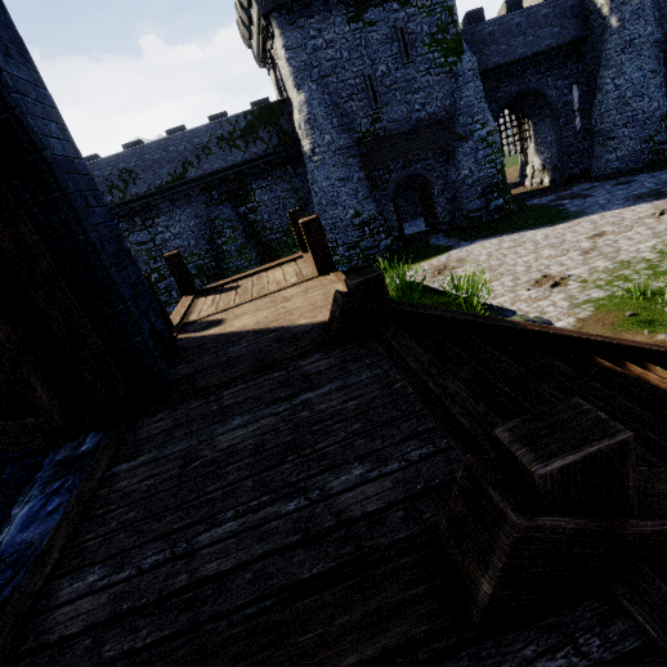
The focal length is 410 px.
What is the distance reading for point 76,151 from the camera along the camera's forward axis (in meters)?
4.85

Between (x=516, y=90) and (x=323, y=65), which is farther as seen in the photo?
(x=516, y=90)

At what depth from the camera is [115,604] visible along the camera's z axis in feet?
7.10

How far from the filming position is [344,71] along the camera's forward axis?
22.3m

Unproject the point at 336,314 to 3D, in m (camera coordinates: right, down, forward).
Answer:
(0.03, -0.20, 4.23)

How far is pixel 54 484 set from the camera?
351 cm

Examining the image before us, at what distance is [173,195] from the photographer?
25.6 metres

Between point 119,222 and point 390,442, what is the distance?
27.8m

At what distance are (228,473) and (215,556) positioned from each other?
27.1 inches

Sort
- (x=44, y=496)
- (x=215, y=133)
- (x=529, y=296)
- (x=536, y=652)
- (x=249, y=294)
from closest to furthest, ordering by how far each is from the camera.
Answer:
1. (x=536, y=652)
2. (x=44, y=496)
3. (x=249, y=294)
4. (x=529, y=296)
5. (x=215, y=133)

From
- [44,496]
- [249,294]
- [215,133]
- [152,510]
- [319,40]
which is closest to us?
[152,510]

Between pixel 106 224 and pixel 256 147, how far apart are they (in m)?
22.7

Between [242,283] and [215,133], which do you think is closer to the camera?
[242,283]

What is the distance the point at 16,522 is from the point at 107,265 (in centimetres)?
226

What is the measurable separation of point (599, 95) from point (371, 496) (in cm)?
3397

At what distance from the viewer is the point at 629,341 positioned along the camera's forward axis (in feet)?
17.0

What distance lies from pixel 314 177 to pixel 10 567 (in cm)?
2346

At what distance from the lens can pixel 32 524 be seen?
3.13 m

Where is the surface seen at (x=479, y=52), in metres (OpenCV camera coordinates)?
(9.20, -17.74, 25.71)

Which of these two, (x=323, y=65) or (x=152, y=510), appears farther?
(x=323, y=65)

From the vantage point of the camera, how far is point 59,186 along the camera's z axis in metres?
3.68

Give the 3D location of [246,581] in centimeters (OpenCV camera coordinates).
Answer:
(-43, 121, 203)

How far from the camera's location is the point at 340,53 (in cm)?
2198
